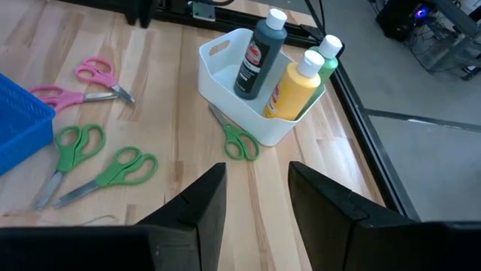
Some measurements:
forward gap from fingertips along the gripper's axis to the white bin at 279,129 ... 255 millimeters
left/right shift for the white bin at 279,129 ... right: 52 millimeters
